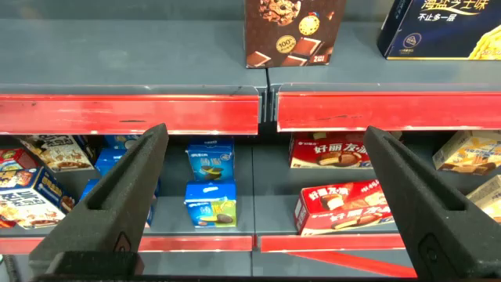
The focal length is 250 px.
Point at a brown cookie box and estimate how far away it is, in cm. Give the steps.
Pixel: (292, 31)
Edges: (245, 34), (337, 34)
Span in the image = 337 - 245 = 92 px
Real span ≈ 9.5 cm
Distance from the camera = focal length * real span / span in the image = 250 * 9.5 / 92 = 25.8 cm
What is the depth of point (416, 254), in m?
0.082
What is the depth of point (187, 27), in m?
0.334
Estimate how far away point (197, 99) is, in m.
0.260
